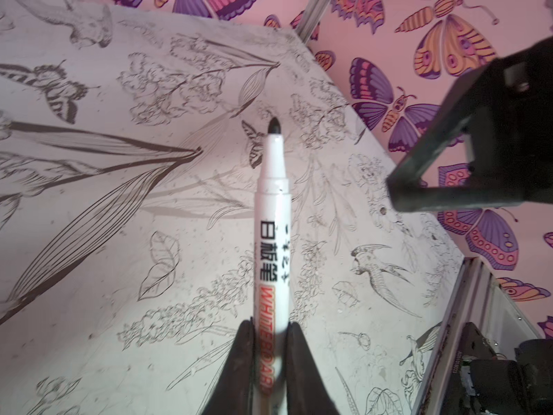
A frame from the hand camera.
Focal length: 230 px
Query: What distance is there between the spot at pixel [426, 249] and the spot at pixel [490, 284] (m)?
Result: 0.209
Query: Depth of the spot at pixel [490, 284] from the viewer (m)?
Result: 0.561
Query: Tell me the distance from the viewpoint to the spot at pixel [323, 250]. Report lengths in m.
Result: 0.358
Query: Along the viewing direction, how far away is the spot at pixel [335, 383] (m)?
Result: 0.279
Query: How far is the spot at pixel [206, 126] from me, looking through this camera (m)?
Result: 0.346
Query: What depth would a depth sensor at the camera report for the spot at pixel [28, 334] (m)?
Result: 0.174
Query: The spot at pixel [426, 249] vs the spot at pixel [475, 97]: is the first one nearer the camera? True or false?
Result: false
